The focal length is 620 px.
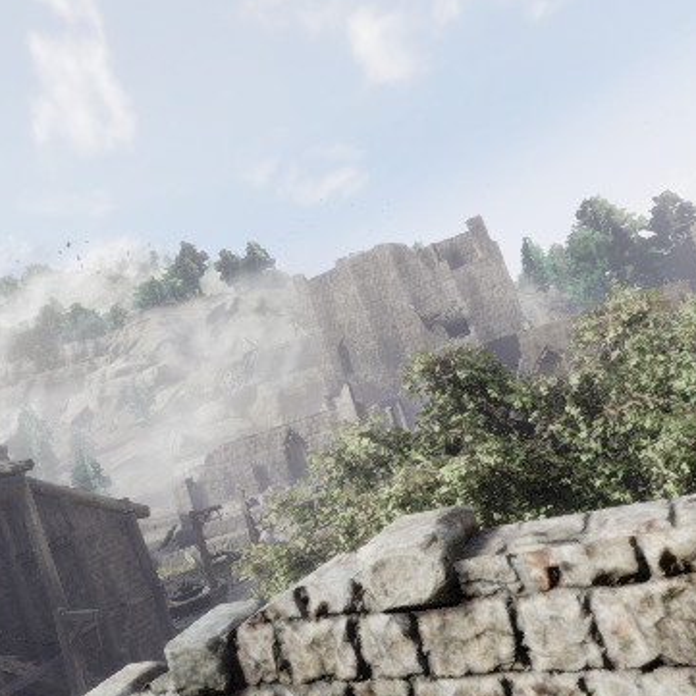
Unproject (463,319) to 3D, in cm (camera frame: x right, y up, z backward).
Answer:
(1039, 262, -5864)

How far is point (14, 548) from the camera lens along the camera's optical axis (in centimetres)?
1827

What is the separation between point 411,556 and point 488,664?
790 mm

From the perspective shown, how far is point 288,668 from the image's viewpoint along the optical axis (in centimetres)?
464

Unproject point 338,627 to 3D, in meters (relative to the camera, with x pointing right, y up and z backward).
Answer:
(-0.09, -2.01, -4.43)

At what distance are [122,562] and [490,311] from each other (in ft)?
156

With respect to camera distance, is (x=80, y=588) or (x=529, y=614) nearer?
(x=529, y=614)

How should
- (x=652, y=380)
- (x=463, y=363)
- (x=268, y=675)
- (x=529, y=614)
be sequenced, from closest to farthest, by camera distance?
1. (x=529, y=614)
2. (x=268, y=675)
3. (x=652, y=380)
4. (x=463, y=363)

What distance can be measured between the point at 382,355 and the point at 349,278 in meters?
8.68

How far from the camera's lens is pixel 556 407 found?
33.6ft

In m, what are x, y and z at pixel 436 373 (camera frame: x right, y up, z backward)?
(1.49, -0.45, -10.97)

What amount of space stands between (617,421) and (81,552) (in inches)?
709

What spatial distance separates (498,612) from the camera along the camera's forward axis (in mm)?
3906

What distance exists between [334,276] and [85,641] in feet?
162

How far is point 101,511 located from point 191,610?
10.2 meters

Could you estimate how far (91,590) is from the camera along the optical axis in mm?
19940

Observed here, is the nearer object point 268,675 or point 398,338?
point 268,675

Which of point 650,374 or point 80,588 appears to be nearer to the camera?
point 650,374

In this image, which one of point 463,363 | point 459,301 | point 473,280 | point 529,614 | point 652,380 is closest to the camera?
point 529,614

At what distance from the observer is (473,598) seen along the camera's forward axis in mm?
3971

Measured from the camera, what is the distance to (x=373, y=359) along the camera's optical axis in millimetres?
63658

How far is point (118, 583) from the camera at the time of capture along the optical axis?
21012 mm

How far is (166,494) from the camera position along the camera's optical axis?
7031 centimetres
